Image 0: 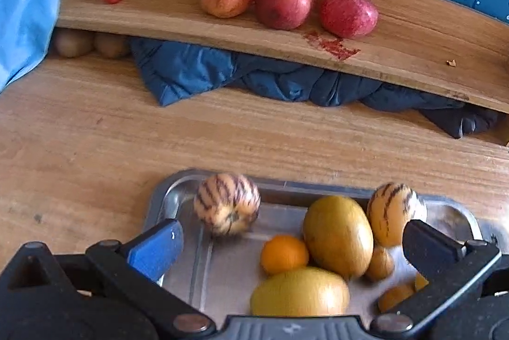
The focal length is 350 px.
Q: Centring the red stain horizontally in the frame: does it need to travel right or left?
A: left
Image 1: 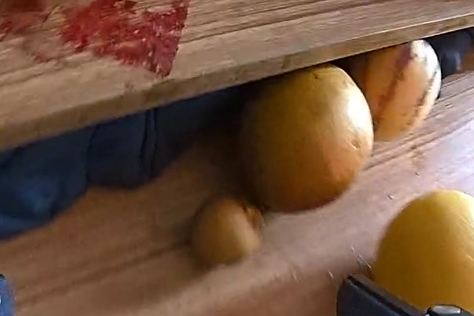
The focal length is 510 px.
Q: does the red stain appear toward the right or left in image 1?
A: left
